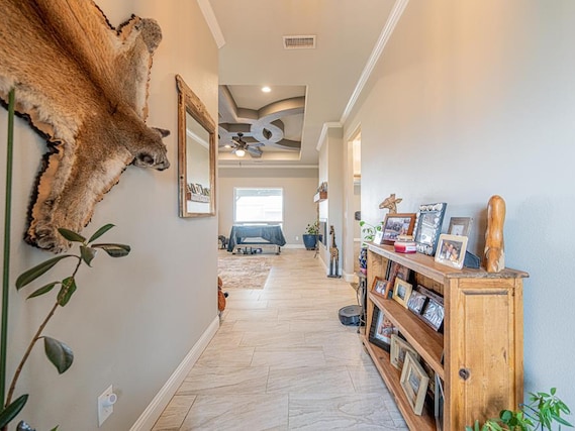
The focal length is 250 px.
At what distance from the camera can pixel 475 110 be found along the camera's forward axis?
1.18m

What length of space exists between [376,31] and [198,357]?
10.4 ft

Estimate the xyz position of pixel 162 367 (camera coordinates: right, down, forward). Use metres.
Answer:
(-0.71, 0.87, 1.47)

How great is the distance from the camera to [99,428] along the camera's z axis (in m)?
1.02

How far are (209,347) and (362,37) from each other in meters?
3.11

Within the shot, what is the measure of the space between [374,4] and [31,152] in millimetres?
2423

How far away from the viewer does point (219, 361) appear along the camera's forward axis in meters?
1.92

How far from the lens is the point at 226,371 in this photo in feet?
5.90

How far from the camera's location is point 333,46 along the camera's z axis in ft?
8.21

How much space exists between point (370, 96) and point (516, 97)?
2.08 m

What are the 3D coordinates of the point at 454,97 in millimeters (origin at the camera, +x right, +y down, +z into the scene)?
(920, -651, 1346)

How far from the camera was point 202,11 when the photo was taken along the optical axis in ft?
6.75

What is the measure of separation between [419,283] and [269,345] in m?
1.31

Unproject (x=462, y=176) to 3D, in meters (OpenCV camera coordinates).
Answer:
(0.92, -0.21, 1.28)

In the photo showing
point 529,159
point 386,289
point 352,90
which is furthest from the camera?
point 352,90

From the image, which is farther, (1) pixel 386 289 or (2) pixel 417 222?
(1) pixel 386 289

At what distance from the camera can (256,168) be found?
8502 mm

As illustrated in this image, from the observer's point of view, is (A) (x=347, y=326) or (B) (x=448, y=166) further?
(A) (x=347, y=326)

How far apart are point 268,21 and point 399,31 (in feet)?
3.67

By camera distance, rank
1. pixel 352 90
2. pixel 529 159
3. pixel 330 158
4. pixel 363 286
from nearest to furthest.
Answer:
pixel 529 159 → pixel 363 286 → pixel 352 90 → pixel 330 158

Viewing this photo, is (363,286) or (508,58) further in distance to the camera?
(363,286)

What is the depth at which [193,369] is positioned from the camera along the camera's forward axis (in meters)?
1.82

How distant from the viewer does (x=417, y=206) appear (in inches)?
68.7
